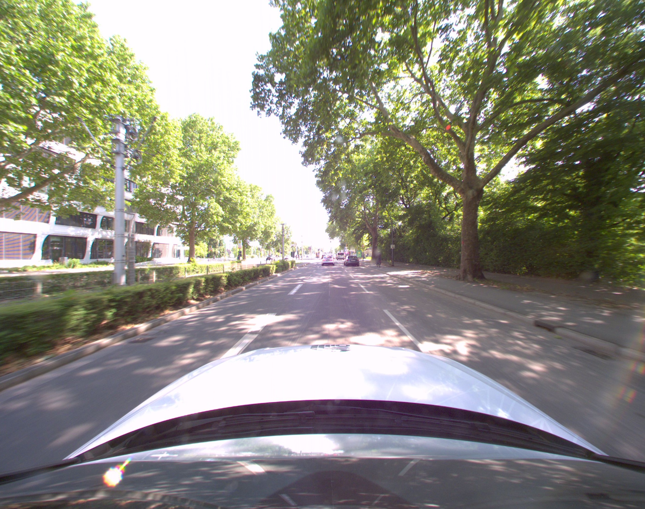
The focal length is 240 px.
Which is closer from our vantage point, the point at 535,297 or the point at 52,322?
the point at 52,322

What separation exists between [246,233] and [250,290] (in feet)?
163

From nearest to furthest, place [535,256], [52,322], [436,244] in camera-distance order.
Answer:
[52,322] < [535,256] < [436,244]

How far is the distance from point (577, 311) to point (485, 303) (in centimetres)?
192

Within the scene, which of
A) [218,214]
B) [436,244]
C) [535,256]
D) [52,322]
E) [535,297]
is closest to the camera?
[52,322]

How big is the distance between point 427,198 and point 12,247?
45647mm

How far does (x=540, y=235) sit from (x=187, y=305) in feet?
51.5

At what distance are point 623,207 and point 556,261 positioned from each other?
3.09m

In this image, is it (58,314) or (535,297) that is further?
(535,297)

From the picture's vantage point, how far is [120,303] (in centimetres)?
528

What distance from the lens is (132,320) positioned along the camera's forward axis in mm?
5620

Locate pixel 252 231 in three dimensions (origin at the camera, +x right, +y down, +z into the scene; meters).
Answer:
(-17.47, -4.96, 56.95)

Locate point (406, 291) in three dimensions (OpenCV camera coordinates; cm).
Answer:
(340, 160, 1028)

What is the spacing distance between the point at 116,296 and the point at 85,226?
42.4 m

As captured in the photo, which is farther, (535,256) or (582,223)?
(535,256)

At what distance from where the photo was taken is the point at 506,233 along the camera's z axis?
1425cm

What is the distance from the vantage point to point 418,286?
12.0 m

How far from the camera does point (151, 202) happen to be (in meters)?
32.9

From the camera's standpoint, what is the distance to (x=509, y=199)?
1344 centimetres

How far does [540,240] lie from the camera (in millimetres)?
11922

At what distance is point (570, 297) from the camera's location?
7.36 meters

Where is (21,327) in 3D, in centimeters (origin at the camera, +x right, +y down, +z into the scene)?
(-450, 109, 355)

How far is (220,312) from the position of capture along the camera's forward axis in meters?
6.80
